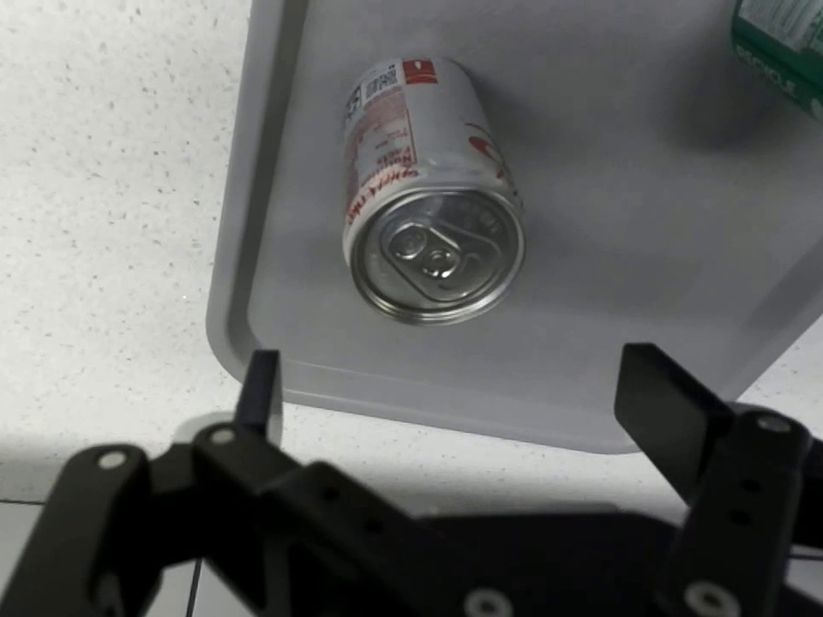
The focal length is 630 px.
estimated width of the silver can near (435, 230) - 2.0 inches
camera proximity the grey tray near (698, 195) vs the silver can near (435, 230) - the silver can
estimated depth of the green can near (804, 39) - 7.8 inches
